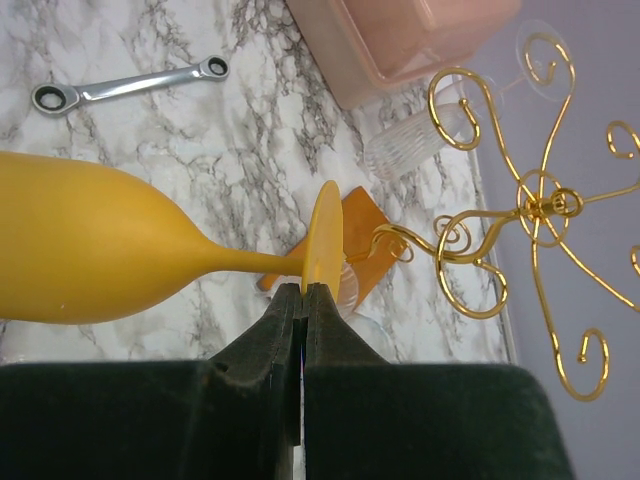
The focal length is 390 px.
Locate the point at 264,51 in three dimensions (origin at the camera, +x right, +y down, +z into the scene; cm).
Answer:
(-8.4, -27.5, 56.4)

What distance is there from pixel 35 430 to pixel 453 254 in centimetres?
37.6

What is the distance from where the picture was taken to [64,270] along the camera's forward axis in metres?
0.15

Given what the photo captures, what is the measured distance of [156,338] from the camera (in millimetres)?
446

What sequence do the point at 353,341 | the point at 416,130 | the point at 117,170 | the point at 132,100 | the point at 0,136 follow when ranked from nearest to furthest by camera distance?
the point at 353,341 → the point at 117,170 → the point at 0,136 → the point at 132,100 → the point at 416,130

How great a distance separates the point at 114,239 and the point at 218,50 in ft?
1.51

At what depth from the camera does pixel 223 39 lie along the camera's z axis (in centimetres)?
53.9

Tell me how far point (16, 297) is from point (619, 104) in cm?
66.9

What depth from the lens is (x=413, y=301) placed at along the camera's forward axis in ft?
2.02

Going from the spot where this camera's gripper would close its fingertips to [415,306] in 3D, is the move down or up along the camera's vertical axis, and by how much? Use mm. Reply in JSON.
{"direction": "down", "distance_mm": 81}

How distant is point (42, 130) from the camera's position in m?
0.43

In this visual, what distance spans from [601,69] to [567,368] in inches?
17.84

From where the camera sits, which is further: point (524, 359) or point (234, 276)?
point (524, 359)

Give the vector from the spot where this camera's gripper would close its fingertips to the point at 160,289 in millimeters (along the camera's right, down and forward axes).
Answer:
(-64, 1, 21)

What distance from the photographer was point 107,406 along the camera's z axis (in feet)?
0.10

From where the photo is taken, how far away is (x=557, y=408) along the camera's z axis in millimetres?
656

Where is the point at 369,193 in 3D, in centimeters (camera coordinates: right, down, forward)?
(7.3, -7.5, 61.0)

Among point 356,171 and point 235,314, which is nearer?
point 235,314

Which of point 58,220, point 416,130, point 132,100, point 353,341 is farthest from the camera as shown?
point 416,130

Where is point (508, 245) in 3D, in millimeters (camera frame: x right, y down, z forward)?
(334, 6, 702)

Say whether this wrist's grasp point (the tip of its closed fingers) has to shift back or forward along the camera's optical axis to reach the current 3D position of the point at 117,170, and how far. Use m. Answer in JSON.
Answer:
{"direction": "forward", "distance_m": 0.029}

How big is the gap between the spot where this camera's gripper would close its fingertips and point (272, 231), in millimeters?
386

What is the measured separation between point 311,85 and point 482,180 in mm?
365

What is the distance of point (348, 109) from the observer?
0.61 meters

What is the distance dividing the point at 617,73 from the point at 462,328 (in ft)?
1.40

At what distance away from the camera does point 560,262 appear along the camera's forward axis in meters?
0.62

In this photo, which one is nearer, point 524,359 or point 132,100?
point 132,100
